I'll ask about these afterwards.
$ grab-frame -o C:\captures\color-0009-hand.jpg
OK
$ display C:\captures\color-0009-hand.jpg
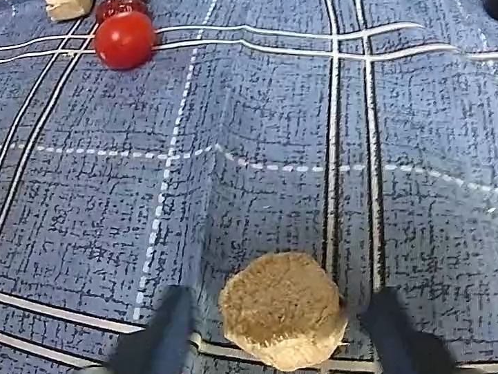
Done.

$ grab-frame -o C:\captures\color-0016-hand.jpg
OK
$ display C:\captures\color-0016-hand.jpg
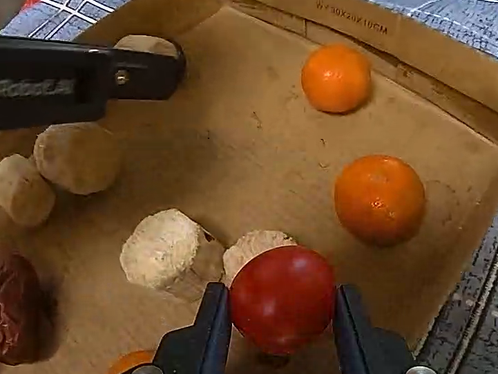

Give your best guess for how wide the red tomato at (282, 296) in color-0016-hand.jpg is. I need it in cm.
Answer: 3.1 cm, roughly.
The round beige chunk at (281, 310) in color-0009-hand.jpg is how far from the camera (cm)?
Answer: I'd say 10.3 cm.
